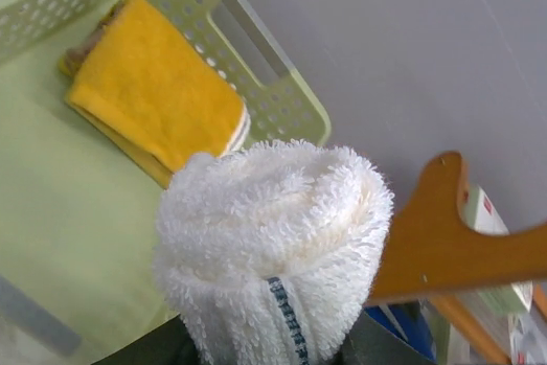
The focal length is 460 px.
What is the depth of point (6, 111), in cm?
29.7
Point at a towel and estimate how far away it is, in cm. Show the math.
Pixel: (276, 210)
Edge pixels: (154, 274), (350, 328)
Apparent span = sqrt((350 - 154)^2 + (328 - 274)^2) = 203 px
Physical span ≈ 4.5 cm
Distance from the camera = focal length * physical span / apparent span = 460 * 4.5 / 203 = 10.2 cm
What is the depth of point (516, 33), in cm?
33.6
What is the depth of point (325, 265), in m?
0.093
